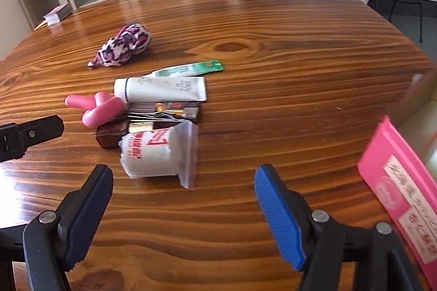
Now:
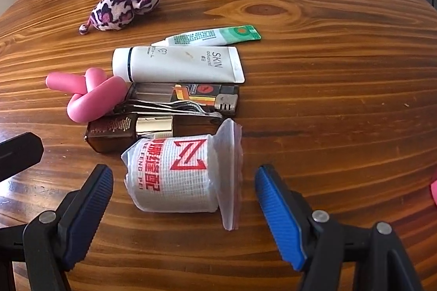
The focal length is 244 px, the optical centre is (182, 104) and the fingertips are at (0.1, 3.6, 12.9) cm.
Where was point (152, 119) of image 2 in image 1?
[140, 124]
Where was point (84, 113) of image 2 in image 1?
[94, 120]
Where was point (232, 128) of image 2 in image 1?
[189, 126]
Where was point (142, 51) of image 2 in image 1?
[135, 81]
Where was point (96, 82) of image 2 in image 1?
[103, 100]
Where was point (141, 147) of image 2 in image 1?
[130, 135]
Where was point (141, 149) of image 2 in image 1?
[130, 135]
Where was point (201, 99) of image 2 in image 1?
[173, 111]
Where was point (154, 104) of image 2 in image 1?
[141, 115]
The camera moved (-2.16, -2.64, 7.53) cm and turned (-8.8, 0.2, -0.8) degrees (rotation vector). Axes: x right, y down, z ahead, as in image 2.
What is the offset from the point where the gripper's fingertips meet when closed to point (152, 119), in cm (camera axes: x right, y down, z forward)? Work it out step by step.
In image 1: (140, 124)
Lens distortion: small
Corrected for the turn = (140, 124) rotated by (8.8, -0.2, 0.8) degrees = (139, 86)
Disparity in y = 86 - 119 = -33 px
Pixels from centre = 86 - 104 = -18 px
Depth = (focal length * move down - pixels from centre * move ahead) / disparity = (244 * (-2.64) - (-18) * 7.53) / (-33) = (-644.16 - (-135.54)) / (-33) = -508.62 / (-33) = 15.4 cm
Right of the camera = (x - centre x) * depth / focal length = (152 - 182) * 15.4 / 244 = -1.9 cm
Down from the camera = (y - centre y) * depth / focal length = (119 - 104) * 15.4 / 244 = 0.9 cm
Offset = (right, down, depth) - fingertips = (-1.9, 0.9, 15.4) - (0.1, 3.6, 12.9) = (-2.0, -2.7, 2.5) cm
Between the fingers? no
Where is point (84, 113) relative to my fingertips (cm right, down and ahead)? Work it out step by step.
In image 1: (94, 120)
Lens distortion: small
Corrected for the turn = (94, 120) rotated by (8.8, -0.2, 0.8) degrees = (93, 81)
Disparity in y = 81 - 113 = -32 px
Pixels from centre = 81 - 104 = -23 px
Depth = (focal length * move down - pixels from centre * move ahead) / disparity = (244 * (-2.64) - (-23) * 7.53) / (-32) = (-644.16 - (-173.19)) / (-32) = -470.97 / (-32) = 14.7 cm
Right of the camera: about -6.3 cm
Down from the camera: about 0.6 cm
Offset = (right, down, depth) - fingertips = (-6.3, 0.6, 14.7) - (0.1, 3.6, 12.9) = (-6.4, -3.0, 1.8) cm
Between the fingers? no
